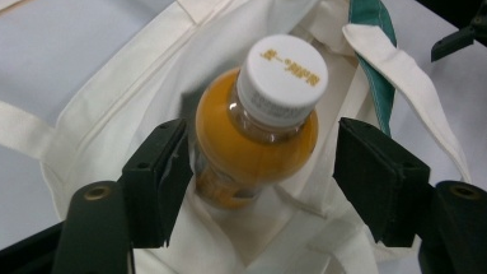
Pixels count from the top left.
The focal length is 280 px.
In a selfie-style mirrored version of this photo, is the green panel at x=369, y=7 on the right side?
no

Which appears later when sweeping across the photo from left to right, the green panel at x=369, y=7 or the white cap at x=282, y=77?
the green panel

Does the part of the cream tote bag at x=158, y=50 lie within pixel columns 0 to width / 2?
yes

